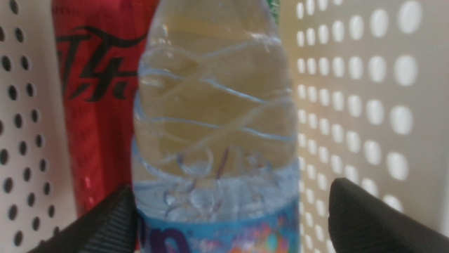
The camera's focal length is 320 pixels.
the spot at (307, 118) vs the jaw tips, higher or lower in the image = higher
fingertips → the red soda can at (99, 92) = 7.4 centimeters
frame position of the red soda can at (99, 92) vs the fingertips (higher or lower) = higher
